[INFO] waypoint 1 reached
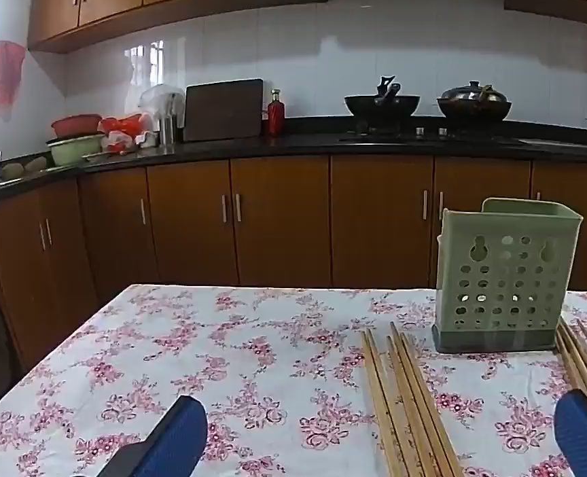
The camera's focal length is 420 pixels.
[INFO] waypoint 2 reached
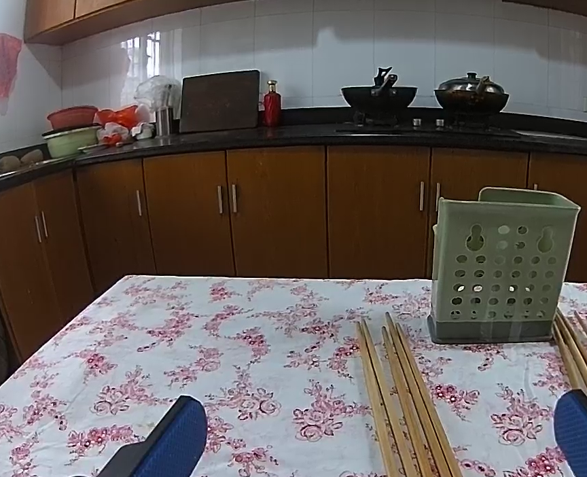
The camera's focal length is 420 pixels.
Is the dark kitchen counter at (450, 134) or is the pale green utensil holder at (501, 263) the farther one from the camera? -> The dark kitchen counter.
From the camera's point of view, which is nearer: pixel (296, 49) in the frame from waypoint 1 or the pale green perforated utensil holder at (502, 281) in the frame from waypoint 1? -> The pale green perforated utensil holder at (502, 281) in the frame from waypoint 1.
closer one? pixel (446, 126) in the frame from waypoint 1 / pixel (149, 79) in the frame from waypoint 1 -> Pixel (446, 126) in the frame from waypoint 1.
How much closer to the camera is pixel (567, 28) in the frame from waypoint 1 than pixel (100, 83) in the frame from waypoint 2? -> 1.8 ft.
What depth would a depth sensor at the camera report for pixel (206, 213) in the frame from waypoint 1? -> 5.4 ft.
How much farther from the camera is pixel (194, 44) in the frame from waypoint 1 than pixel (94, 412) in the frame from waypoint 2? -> 5.7 ft.
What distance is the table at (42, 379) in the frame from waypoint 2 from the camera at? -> 1.1 ft.
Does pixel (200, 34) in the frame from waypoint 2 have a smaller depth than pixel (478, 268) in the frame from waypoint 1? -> No.
